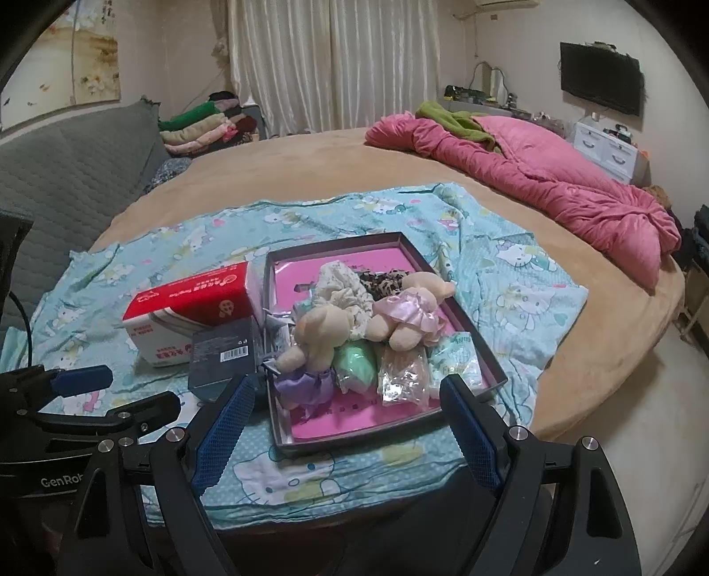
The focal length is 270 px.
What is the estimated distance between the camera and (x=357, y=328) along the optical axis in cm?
26.2

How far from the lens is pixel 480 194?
65.9 cm

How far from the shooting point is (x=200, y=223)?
1.977 ft

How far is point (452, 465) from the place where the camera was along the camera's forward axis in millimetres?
200

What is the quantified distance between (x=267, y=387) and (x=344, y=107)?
2.97m

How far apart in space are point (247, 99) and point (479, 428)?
296.5cm

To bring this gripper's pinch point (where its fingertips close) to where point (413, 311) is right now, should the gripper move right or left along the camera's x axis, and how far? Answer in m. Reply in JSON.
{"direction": "right", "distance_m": 0.055}

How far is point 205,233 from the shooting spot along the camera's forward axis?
564mm

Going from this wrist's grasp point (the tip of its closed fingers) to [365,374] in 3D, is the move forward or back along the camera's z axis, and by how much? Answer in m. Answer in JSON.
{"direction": "forward", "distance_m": 0.109}

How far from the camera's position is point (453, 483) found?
0.19 m

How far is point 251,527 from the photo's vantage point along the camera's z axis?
0.608 ft

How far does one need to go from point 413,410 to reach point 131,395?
1.151ft

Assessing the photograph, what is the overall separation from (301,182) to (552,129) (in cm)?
230.6

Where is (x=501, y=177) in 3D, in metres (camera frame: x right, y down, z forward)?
(0.440, -0.366, 0.646)

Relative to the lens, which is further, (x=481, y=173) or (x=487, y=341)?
(x=481, y=173)

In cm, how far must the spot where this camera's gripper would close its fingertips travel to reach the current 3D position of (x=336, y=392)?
14.5

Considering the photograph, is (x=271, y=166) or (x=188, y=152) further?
(x=188, y=152)

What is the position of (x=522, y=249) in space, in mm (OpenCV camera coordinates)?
(324, -102, 433)

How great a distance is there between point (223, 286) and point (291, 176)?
669 millimetres

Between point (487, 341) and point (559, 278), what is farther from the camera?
point (559, 278)

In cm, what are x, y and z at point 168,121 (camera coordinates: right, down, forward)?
(-127.5, -128.0, 128.5)

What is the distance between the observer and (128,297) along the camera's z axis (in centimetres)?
40.1

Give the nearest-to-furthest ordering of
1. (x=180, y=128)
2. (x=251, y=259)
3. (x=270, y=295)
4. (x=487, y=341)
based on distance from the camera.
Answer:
(x=487, y=341)
(x=270, y=295)
(x=251, y=259)
(x=180, y=128)

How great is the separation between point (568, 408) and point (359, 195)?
615 millimetres

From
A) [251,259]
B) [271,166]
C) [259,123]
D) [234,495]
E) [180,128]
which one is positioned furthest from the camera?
[259,123]

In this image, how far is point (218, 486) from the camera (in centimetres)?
19.5

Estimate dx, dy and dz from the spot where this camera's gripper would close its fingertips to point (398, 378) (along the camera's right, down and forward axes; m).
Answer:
(0.041, 0.029, 0.102)
